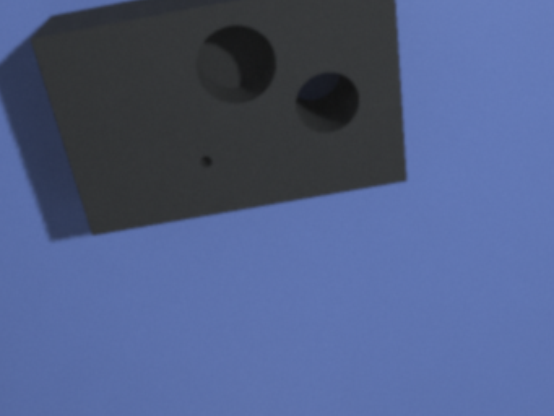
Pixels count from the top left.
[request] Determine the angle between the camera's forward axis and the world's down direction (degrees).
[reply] 29
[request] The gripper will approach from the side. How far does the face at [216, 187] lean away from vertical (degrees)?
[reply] 90
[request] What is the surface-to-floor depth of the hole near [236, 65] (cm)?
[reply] 2
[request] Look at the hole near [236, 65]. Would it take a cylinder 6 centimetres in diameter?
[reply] No
